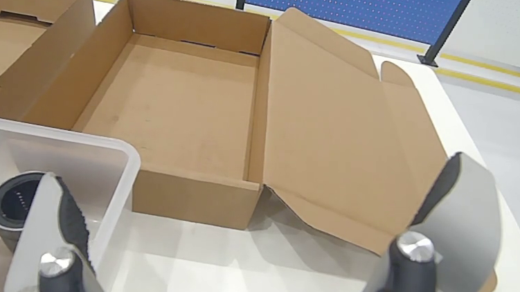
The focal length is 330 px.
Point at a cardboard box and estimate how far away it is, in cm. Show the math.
Location: (226, 102)
Endpoints: (4, 74), (443, 149)
Apparent span = √((443 - 4)² + (149 - 74)²) = 445 px
Physical span ≈ 52.8 cm
Depth = focal length × physical span / apparent span = 330 × 52.8 / 445 = 39.2 cm
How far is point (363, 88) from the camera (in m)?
0.475
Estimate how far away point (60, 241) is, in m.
0.085
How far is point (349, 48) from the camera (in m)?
0.522
